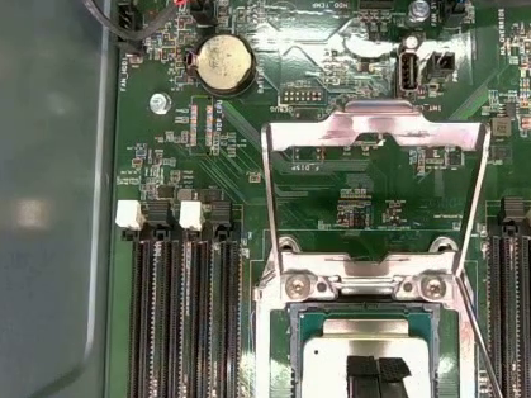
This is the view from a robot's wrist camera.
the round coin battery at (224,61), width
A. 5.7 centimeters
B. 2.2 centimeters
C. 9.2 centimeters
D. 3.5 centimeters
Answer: B
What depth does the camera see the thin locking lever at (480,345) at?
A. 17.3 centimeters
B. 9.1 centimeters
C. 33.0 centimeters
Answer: A
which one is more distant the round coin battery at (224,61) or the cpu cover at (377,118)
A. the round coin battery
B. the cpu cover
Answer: A
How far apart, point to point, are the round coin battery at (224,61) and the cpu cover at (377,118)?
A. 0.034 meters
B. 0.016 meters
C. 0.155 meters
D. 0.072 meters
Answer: D
